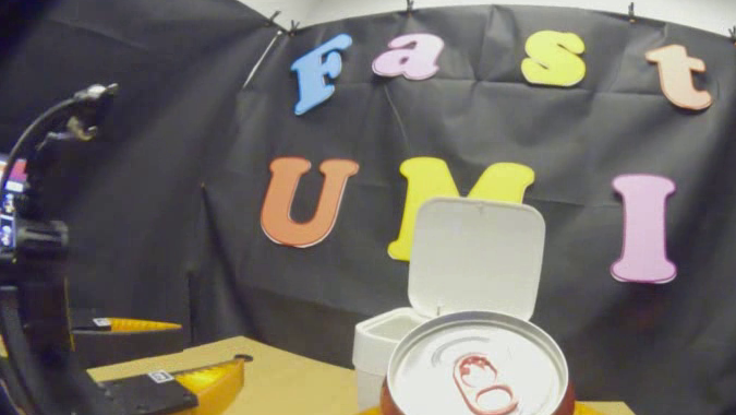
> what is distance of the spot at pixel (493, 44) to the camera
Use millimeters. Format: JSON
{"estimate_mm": 950}
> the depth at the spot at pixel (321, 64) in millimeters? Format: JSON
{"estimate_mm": 1163}
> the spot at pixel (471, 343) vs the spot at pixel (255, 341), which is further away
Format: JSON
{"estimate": "spot at pixel (255, 341)"}
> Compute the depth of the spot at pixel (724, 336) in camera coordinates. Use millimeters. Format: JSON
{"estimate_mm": 455}
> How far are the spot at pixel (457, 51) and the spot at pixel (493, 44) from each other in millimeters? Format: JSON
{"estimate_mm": 116}
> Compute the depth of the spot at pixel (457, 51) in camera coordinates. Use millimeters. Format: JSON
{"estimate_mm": 1001}
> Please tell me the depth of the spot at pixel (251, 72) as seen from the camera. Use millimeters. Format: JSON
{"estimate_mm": 1221}
